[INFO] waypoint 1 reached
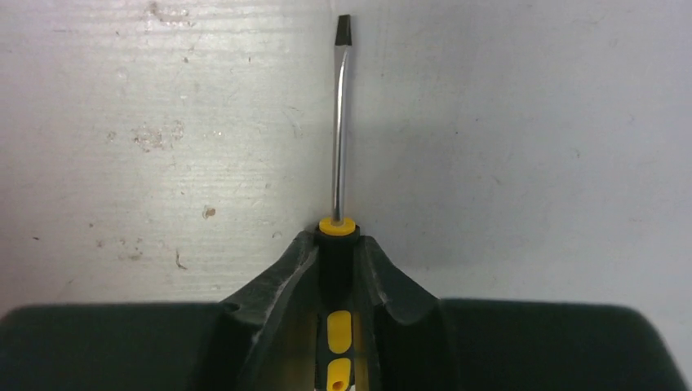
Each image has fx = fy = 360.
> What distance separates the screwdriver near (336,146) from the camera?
~13.5 cm.
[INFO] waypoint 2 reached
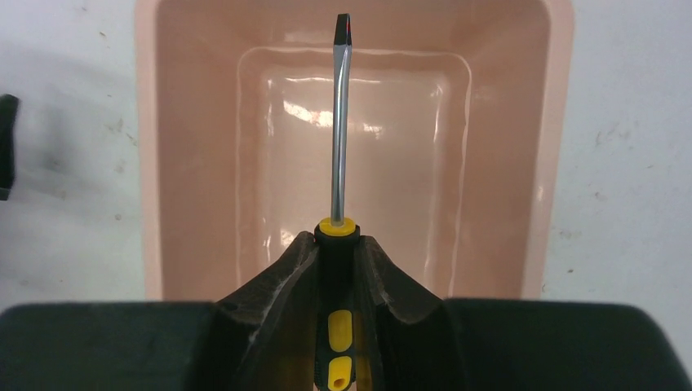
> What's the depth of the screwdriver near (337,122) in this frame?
~13.0 cm.
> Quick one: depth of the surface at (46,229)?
~34.6 cm.
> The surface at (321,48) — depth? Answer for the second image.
~28.2 cm.
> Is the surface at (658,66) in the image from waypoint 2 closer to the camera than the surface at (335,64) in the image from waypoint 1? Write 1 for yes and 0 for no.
0
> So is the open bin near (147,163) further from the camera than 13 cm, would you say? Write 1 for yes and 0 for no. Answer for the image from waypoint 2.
1
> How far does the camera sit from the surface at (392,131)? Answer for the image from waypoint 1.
~13.3 cm.
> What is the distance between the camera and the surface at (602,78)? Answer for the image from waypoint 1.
~12.9 cm.
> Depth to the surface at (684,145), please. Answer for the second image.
~30.6 cm.
